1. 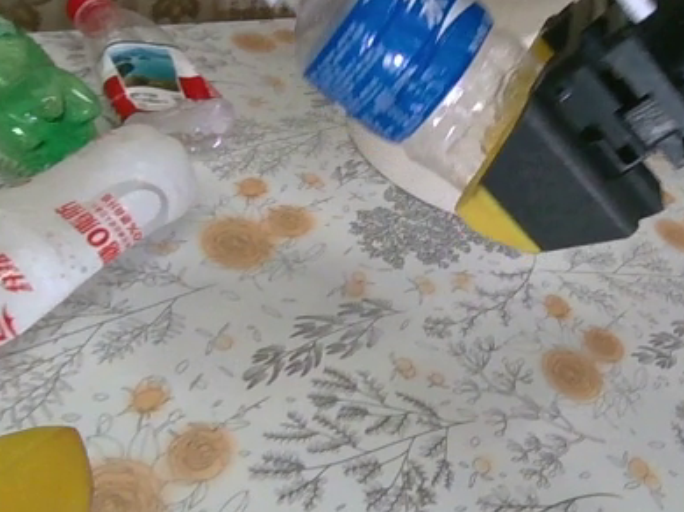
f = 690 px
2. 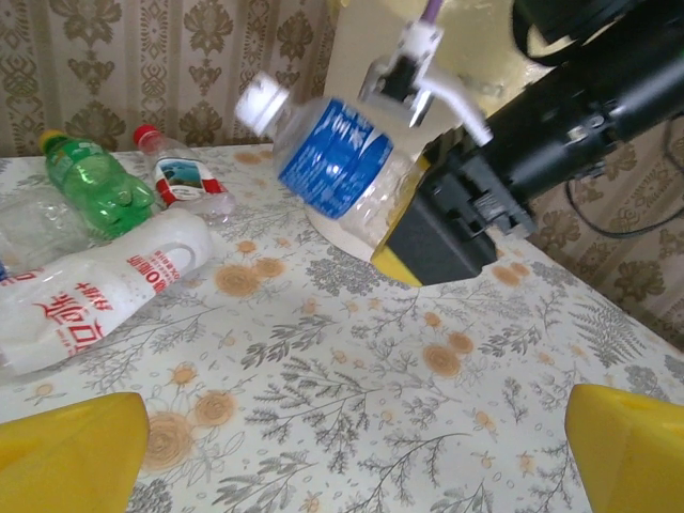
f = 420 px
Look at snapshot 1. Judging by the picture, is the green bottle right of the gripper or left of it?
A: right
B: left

B

